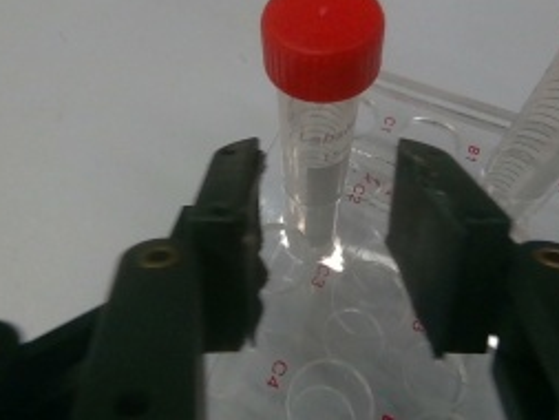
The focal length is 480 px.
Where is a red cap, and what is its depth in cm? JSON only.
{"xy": [323, 16], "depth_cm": 7.8}
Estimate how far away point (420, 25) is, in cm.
25.8
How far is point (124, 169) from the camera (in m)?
0.215
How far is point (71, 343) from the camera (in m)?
0.060
